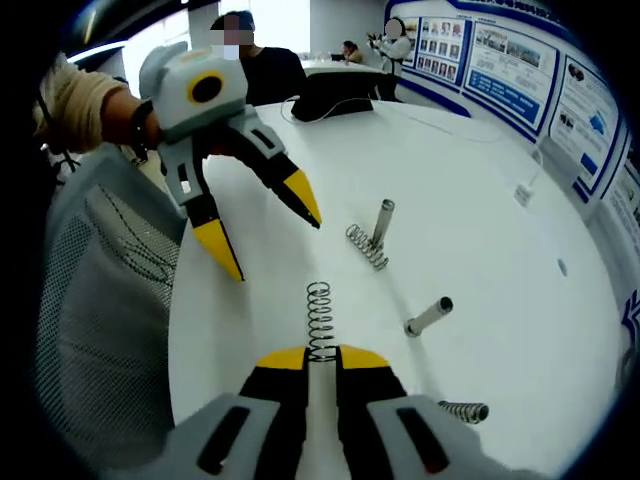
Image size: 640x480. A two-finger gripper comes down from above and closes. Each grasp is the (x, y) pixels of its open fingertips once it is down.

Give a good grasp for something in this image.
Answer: [[359, 228], [401, 227]]

